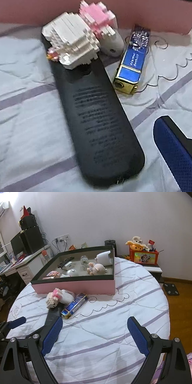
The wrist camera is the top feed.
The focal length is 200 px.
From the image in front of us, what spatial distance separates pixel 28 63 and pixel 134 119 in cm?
9.8

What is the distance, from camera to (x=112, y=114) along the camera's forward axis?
0.148m

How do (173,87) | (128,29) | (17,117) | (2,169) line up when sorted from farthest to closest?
1. (128,29)
2. (173,87)
3. (17,117)
4. (2,169)

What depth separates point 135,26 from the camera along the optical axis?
20.2 centimetres

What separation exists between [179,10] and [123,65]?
4.10 inches

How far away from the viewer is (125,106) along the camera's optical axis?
164 millimetres

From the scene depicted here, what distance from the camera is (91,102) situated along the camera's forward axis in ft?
0.493

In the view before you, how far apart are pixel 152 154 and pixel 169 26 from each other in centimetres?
15.2

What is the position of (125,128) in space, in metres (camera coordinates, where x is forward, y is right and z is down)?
(0.145, 0.021, 0.023)

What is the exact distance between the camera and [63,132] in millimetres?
141

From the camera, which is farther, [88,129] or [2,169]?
[88,129]

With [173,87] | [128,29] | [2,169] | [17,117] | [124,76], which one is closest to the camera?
[2,169]

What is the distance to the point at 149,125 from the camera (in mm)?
159

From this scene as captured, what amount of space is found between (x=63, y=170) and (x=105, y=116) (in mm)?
48

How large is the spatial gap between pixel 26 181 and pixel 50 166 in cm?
1.9

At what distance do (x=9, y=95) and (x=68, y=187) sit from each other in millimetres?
79

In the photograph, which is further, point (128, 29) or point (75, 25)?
point (128, 29)

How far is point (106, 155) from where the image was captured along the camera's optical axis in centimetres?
13.3

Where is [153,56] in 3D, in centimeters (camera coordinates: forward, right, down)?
(20.2, 6.0, -3.9)

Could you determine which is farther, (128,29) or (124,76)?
(128,29)

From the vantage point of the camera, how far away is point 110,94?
0.157m

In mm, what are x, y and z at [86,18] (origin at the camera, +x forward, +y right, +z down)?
(144, -6, -58)

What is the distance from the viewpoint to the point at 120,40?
18.1 cm
